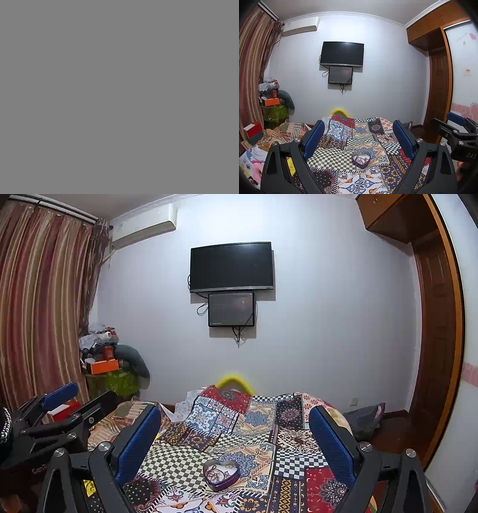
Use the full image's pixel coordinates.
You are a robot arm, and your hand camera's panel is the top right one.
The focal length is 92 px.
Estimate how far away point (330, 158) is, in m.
0.380
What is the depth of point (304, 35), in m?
1.281
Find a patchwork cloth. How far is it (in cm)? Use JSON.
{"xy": [343, 149], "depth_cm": 51.5}
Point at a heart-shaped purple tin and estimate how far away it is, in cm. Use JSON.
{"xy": [361, 160], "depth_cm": 37.9}
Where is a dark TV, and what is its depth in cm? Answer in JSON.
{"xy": [342, 53], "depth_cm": 140.1}
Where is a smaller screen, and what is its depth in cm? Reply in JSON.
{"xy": [340, 75], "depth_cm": 144.2}
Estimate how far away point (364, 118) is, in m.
1.677
